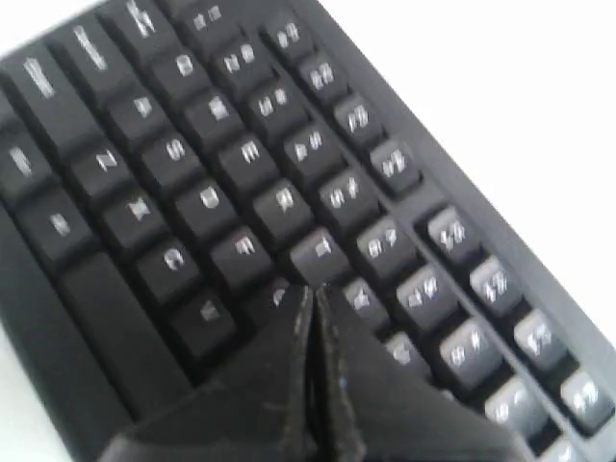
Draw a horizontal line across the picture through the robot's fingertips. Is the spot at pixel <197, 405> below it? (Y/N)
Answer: Y.
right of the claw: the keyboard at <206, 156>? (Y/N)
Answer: N.
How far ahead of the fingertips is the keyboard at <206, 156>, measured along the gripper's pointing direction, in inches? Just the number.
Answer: 2.0
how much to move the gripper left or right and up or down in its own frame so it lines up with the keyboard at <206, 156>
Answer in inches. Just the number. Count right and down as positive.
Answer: [-1.3, -1.5]
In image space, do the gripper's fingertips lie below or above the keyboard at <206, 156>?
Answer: Below.
